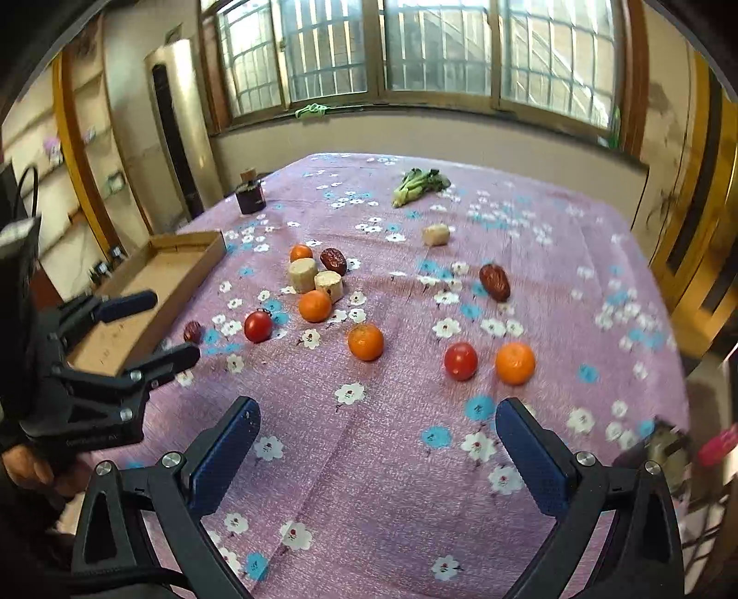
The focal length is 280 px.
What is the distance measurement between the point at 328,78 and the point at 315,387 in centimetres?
188.6

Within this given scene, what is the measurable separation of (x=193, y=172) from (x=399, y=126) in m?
1.438

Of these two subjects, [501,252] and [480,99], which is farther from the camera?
[480,99]

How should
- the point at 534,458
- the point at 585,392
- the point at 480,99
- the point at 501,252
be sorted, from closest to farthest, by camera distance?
the point at 534,458 → the point at 585,392 → the point at 501,252 → the point at 480,99

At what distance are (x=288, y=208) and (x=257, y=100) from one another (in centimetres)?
189.2

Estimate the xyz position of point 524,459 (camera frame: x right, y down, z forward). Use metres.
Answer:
(0.051, 0.049, 0.080)

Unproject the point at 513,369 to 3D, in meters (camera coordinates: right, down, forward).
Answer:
(0.113, 0.043, 0.213)

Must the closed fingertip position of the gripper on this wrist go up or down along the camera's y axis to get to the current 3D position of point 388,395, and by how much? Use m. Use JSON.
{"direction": "down", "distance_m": 0.028}

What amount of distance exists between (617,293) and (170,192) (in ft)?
8.570

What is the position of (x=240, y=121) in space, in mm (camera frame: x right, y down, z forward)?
(-1019, -1470, 1575)

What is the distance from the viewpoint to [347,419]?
0.706ft

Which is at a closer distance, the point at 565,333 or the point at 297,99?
the point at 565,333

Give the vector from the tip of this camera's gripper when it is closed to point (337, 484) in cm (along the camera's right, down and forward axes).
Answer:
(-3.0, 8.6, 5.2)

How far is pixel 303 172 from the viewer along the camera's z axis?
0.667 m

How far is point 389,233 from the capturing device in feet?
1.329

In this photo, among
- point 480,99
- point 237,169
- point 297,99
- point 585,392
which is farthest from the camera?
point 237,169

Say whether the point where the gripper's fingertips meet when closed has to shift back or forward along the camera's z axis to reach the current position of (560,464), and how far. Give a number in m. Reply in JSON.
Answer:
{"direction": "back", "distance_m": 0.068}

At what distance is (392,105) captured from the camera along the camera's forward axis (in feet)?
3.608

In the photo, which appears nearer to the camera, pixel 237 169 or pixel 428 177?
pixel 428 177

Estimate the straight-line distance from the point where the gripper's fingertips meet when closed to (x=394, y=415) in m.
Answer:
0.100

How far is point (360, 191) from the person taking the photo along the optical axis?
1.759 feet

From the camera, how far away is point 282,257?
1.252 ft

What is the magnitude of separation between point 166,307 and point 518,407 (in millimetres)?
378

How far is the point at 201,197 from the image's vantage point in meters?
1.653

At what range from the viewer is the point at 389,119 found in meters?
1.156

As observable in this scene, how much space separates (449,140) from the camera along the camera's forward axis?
43.87 inches

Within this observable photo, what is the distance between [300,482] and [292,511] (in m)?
0.024
